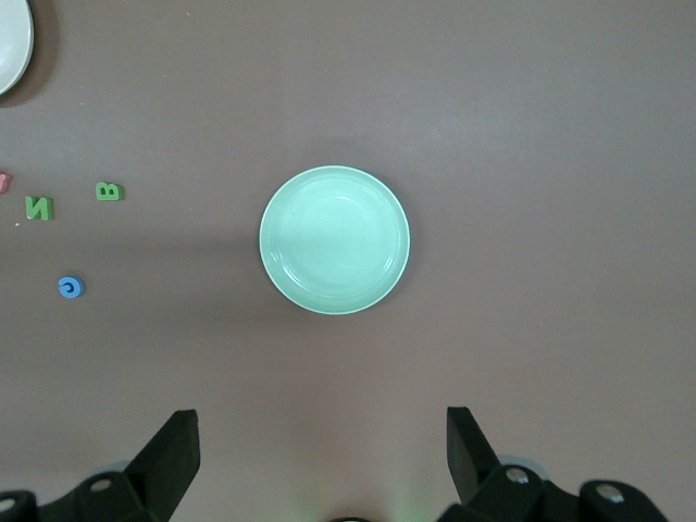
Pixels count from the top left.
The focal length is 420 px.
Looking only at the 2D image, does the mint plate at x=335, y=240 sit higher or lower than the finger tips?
higher
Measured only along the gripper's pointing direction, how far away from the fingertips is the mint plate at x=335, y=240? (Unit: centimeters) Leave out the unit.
41.8
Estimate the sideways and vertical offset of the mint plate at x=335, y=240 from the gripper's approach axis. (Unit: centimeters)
0.6 left, 4.2 up
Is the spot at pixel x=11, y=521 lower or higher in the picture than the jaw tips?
lower
